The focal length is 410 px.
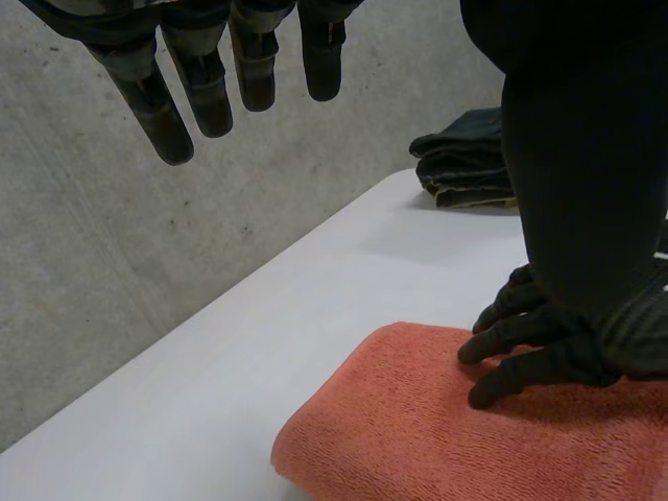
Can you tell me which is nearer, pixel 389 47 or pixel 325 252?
pixel 325 252

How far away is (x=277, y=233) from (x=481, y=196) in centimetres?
38.1

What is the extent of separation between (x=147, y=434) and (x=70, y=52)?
50.7 cm

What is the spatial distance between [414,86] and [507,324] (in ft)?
3.03

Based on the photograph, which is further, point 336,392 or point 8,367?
point 8,367

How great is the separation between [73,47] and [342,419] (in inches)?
23.64

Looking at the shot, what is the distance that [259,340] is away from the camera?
1.750 ft

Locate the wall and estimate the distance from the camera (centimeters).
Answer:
[126, 261], 61.5 centimeters

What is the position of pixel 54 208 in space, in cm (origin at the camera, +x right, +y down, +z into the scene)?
(-37.9, -6.2, 54.9)

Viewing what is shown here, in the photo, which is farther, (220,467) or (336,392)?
(220,467)

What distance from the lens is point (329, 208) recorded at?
0.88 metres

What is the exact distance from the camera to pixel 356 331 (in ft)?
1.54

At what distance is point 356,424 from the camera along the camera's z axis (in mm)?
276

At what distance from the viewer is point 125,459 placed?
421 millimetres

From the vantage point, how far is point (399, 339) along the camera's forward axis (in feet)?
1.12

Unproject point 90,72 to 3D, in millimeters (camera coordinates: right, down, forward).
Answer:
(-342, -254, 568)

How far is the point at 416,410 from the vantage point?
0.28 m

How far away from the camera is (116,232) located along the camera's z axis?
603 millimetres
